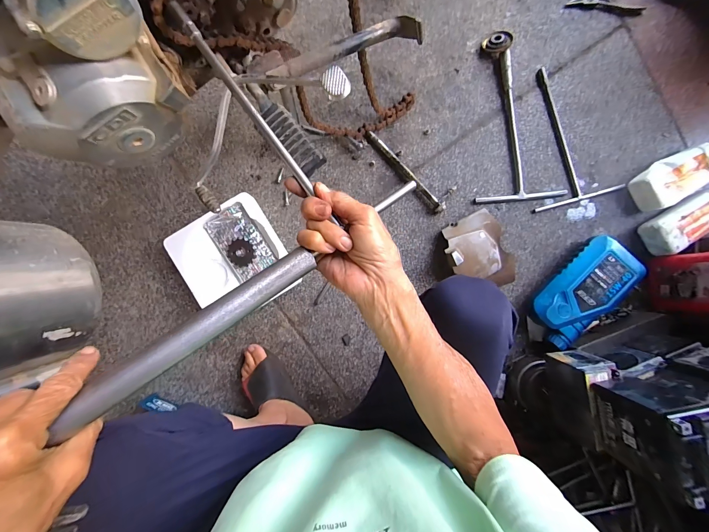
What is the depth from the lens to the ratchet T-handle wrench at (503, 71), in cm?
65.2
